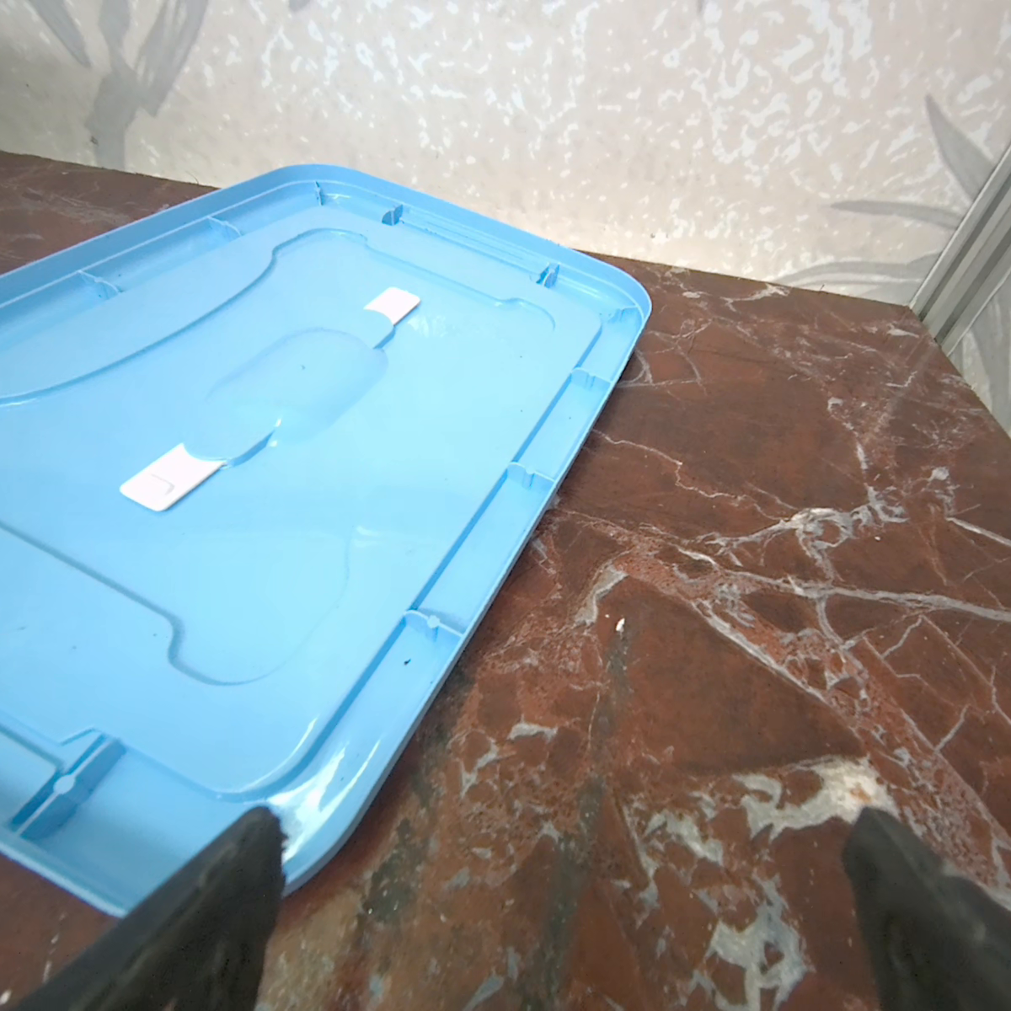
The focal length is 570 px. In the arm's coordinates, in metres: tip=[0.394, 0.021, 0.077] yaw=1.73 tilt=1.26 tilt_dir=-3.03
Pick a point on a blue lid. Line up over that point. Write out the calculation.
Blue lid: pixel (161, 493)
Where the gripper would land: (514, 930)
Offset right in the image ≈ -0.129 m
Offset up in the image ≈ 0.115 m
Image right, in the arm's axes = (cos(yaw), sin(yaw)) = (cos(1.73), sin(1.73)) = (-0.159, 0.987)
Image up, in the arm's axes = (-sin(yaw), cos(yaw)) = (-0.987, -0.159)
Move = offset right * image right + offset up * image up = -0.129 * (-0.159, 0.987) + 0.115 * (-0.987, -0.159) = (-0.093, -0.146) m
Target = tip + move = (0.394, 0.021) + (-0.093, -0.146) = (0.301, -0.125) m
Distance to move = sqrt((-0.093)^2 + (-0.146)^2) = 0.173 m
Already lined up (within 0.02 m)? 0.173 >= 0.02, so no
